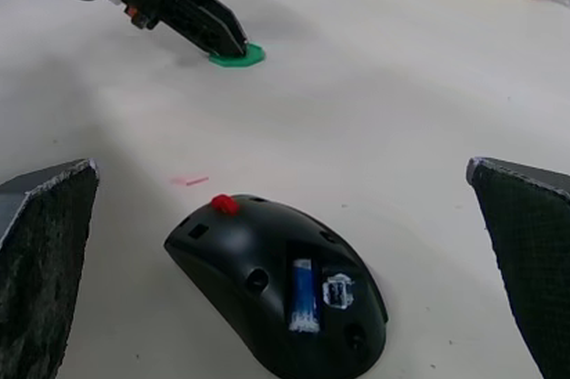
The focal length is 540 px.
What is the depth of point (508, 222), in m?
0.090
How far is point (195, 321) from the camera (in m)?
0.233
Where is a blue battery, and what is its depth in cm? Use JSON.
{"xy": [303, 320], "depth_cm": 20.1}
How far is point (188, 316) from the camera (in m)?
0.236
